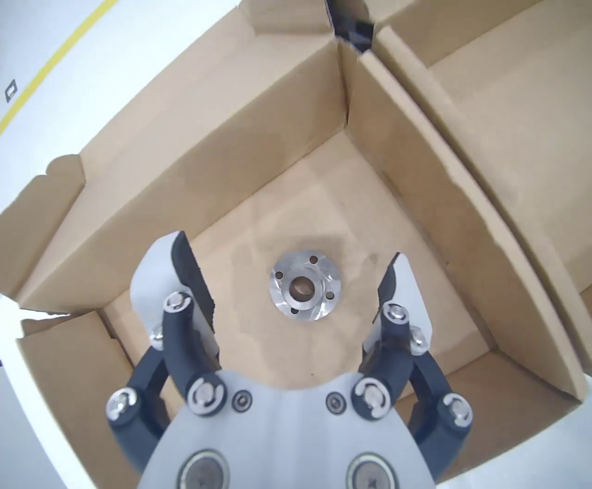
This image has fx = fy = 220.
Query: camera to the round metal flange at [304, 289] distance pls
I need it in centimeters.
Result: 16.0
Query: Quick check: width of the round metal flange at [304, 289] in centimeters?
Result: 5.6
